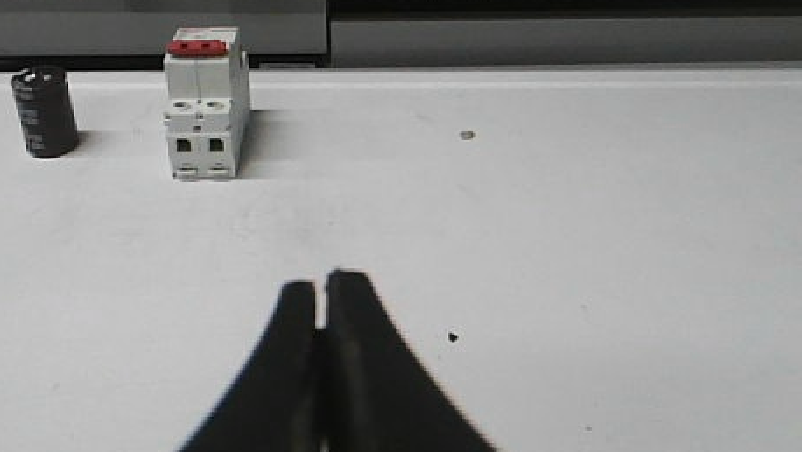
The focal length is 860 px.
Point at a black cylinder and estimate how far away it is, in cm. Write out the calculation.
Pixel: (42, 102)
Edges: (35, 66), (53, 156)
Size in pixels = √((53 − 35)² + (156 − 66)²) = 92 px
Real size ≈ 5.2 cm
Distance = focal length × real size ÷ size in pixels = 860 × 5.2 ÷ 92 = 48.6 cm
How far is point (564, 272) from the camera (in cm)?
39.6
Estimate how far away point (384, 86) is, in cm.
56.3
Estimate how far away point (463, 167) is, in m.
0.48
